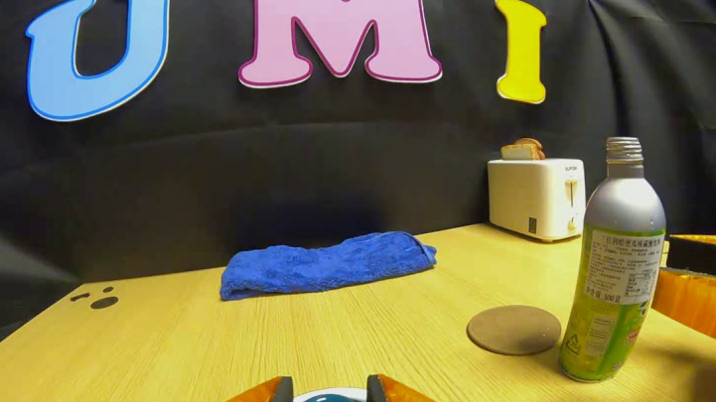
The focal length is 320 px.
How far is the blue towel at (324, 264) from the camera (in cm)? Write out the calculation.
True size ≈ 32.9 cm
Edges: (221, 278), (436, 250)
Size in the image = √((436 − 221)² + (278 − 250)²) = 217 px
Depth = focal length × true size / size in the image = 320 × 32.9 / 217 = 48.5 cm
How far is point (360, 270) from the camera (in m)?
0.466
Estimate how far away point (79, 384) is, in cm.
21.2
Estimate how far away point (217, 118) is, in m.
0.460
